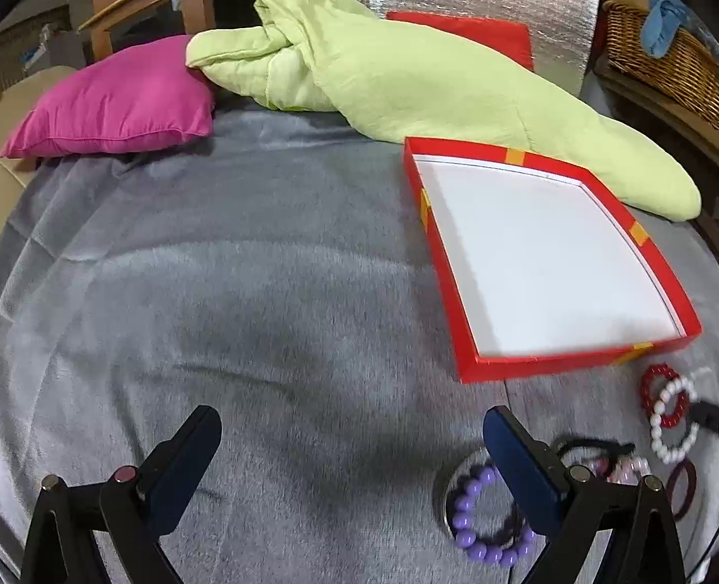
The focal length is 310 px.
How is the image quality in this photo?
Slightly soft, but mostly clear
Is the separation between the spot at pixel <294, 494> and the camera under 7 cm? Answer yes or no.
no
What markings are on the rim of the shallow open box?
The red rim has yellow-orange patches spaced along it.
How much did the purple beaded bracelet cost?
I can't tell the bracelet's price from the photo.
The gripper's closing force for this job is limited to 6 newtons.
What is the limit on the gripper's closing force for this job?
The closing force is limited to 6 newtons.
